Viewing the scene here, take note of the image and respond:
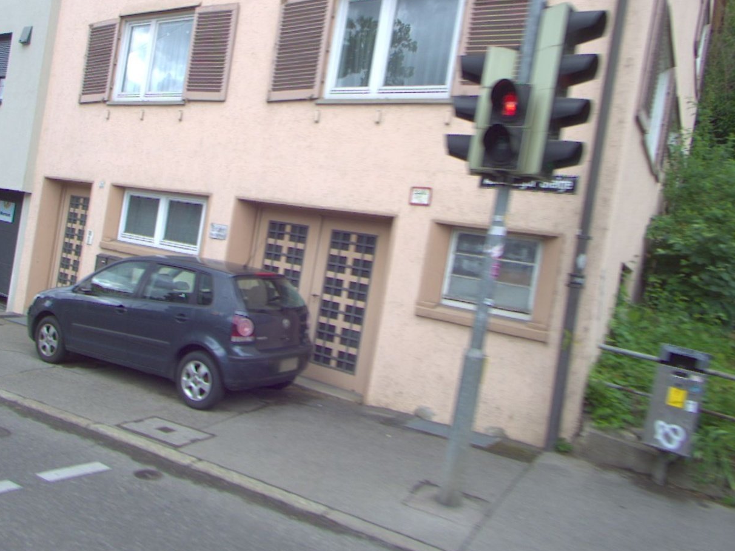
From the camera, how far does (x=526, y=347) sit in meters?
6.33

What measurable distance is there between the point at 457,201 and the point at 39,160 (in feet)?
26.5

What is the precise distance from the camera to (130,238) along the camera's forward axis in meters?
9.35

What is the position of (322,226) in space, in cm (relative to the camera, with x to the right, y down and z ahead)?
(-61, -62, 788)

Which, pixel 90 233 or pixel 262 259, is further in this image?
pixel 90 233

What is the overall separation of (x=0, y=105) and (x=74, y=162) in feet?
8.44

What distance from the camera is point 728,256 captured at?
28.4 ft

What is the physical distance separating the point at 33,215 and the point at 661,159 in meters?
10.3

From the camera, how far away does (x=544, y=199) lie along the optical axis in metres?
6.35

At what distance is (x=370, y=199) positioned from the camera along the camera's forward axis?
23.7 ft

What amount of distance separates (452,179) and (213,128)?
12.2ft

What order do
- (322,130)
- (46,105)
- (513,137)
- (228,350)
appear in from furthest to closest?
1. (46,105)
2. (322,130)
3. (228,350)
4. (513,137)

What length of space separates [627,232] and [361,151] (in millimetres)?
3138

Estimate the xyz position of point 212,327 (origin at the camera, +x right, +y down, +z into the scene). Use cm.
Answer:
(-157, 50, 592)

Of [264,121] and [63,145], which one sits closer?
[264,121]

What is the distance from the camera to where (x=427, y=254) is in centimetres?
683

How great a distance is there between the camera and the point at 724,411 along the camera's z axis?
18.3 ft

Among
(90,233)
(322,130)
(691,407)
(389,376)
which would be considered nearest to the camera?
(691,407)

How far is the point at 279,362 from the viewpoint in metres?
6.33

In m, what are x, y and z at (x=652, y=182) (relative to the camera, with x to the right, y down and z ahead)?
(3.91, -1.25, 8.86)

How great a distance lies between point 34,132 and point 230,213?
197 inches

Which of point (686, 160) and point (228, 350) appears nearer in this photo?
point (228, 350)

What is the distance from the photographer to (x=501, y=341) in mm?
6441
